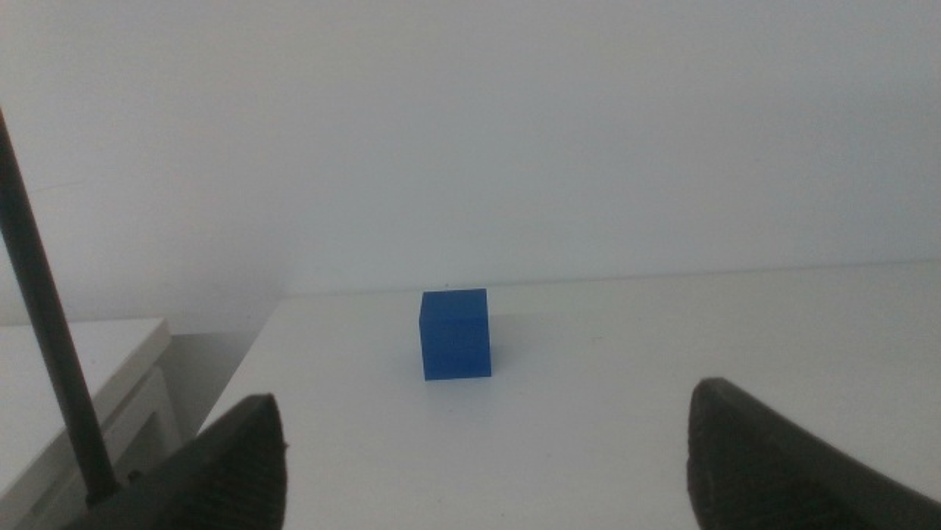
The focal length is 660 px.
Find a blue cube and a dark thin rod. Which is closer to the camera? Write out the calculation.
Blue cube: pixel (455, 331), depth: about 49.3 cm
Dark thin rod: pixel (53, 324), depth: about 40.4 cm
Compare the depths: 40.4 < 49.3
Closer to the camera: dark thin rod
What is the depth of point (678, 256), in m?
0.65
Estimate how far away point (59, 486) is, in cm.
45.7
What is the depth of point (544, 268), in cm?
65.6
